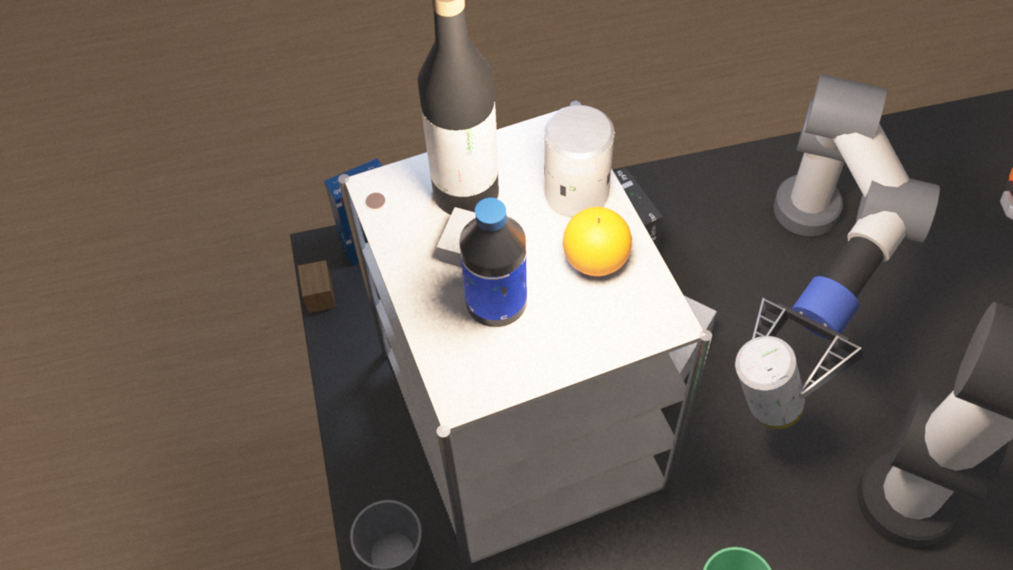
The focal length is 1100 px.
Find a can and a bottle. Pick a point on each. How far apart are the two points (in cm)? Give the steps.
Can: pixel (577, 159), depth ≈ 114.5 cm
Bottle: pixel (458, 113), depth ≈ 109.1 cm
Offset across the image ≈ 12.8 cm
Depth offset = 114.5 − 109.1 = 5.4 cm
Total distance = √(offset across the image² + depth offset²) = √(12.8² + 5.4²) = 13.9 cm
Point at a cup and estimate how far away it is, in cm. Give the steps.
Position in the image: (386, 536)
Edges: (350, 535), (420, 535)
Apparent size = 420 − 350 = 70 px
Real size ≈ 9.3 cm
Depth = focal length × real size / apparent size = 1100 × 9.3 / 70 = 146.1 cm
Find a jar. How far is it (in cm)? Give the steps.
Position in the image: (770, 381)
Edges: (743, 389), (799, 375)
Apparent size = √((799 − 743)² + (389 − 375)²) = 58 px
Real size ≈ 6.7 cm
Depth = focal length × real size / apparent size = 1100 × 6.7 / 58 = 127.1 cm
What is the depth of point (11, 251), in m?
2.904
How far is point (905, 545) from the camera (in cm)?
144.4
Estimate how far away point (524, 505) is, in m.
1.486
